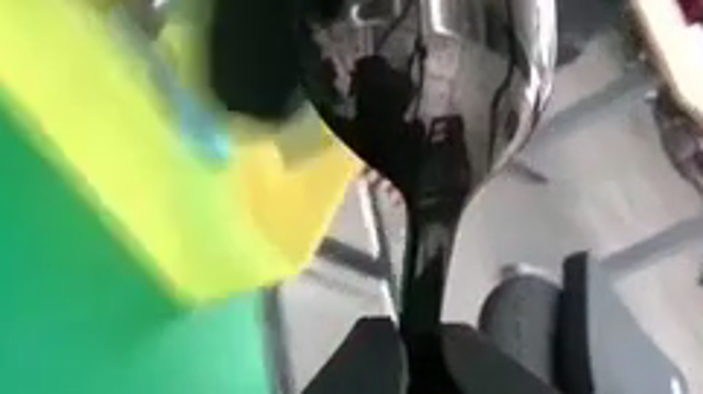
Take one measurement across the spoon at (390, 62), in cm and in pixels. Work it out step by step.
Actual size ≈ 3.0 cm
Edges: (302, 81), (553, 30)
Apparent size = √((553 - 302)² + (81 - 30)²) = 256 px
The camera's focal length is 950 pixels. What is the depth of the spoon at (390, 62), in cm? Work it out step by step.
Depth = focal length · actual size / apparent size = 950 · 3.0 / 256 = 11.1 cm
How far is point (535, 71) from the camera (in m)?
0.109
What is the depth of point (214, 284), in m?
0.458
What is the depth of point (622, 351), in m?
1.274
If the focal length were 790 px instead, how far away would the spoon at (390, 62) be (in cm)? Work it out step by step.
Depth = focal length · actual size / apparent size = 790 · 3.0 / 256 = 9.3 cm
